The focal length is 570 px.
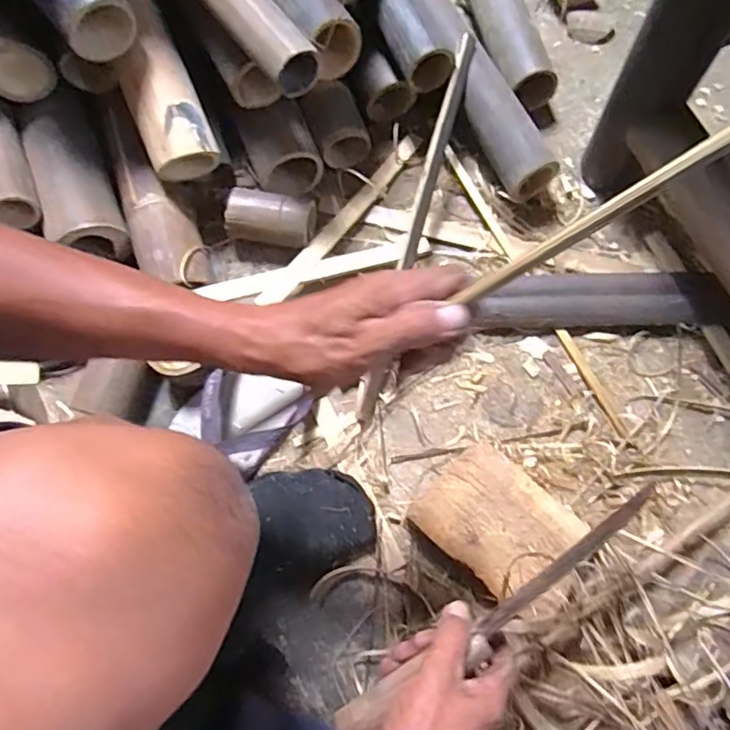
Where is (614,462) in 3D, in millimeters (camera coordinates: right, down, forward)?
(271, 106, 597)

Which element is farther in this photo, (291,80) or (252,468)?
(252,468)

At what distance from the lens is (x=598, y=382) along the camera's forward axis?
631mm

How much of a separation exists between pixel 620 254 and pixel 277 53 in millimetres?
431

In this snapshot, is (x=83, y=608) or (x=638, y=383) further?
(x=638, y=383)

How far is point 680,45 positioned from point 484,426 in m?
0.402

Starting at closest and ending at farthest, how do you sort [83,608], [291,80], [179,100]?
[83,608] < [291,80] < [179,100]

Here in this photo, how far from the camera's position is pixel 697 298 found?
2.058 feet

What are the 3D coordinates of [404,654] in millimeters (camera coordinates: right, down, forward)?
(31, 218, 424)

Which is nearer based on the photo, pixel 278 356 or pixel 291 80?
pixel 278 356

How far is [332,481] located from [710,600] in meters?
0.380

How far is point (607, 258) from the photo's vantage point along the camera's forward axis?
2.175ft

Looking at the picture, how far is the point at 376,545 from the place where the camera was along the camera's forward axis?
586mm

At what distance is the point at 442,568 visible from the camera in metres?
0.572

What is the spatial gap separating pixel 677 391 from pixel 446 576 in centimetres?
32.7

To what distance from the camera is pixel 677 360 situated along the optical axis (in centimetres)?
62.4

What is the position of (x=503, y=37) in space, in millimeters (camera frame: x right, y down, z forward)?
(171, -398, 701)

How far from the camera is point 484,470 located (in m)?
0.565

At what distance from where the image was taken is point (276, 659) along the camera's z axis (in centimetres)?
54.5

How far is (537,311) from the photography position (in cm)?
64.2

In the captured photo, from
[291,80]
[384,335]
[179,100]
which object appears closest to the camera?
[384,335]

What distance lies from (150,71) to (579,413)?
56.4cm

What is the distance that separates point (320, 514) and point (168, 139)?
1.337ft
